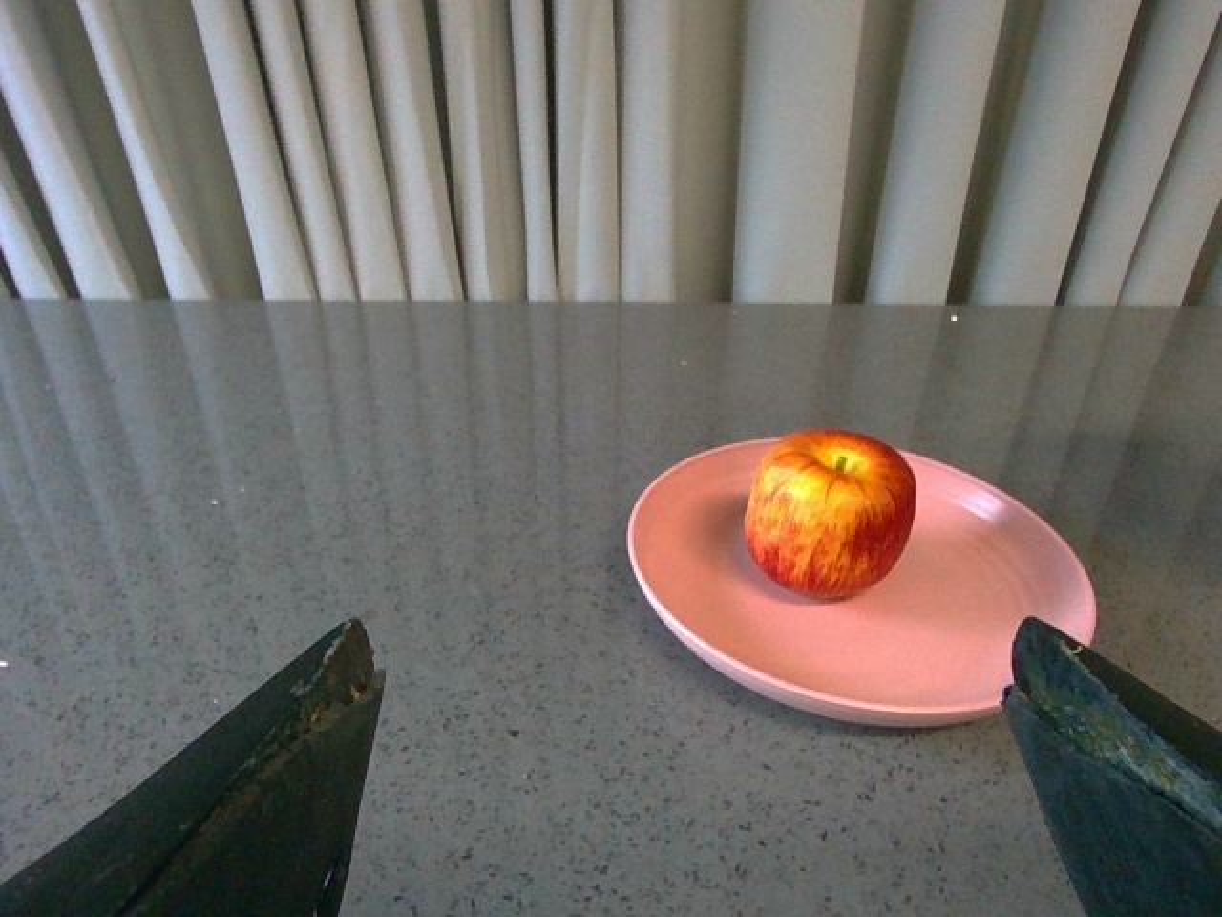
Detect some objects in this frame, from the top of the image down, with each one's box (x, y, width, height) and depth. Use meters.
- white curtain: [0, 0, 1222, 304], 0.647 m
- red yellow apple: [745, 430, 171, 170], 0.302 m
- pink plate: [628, 439, 468, 287], 0.315 m

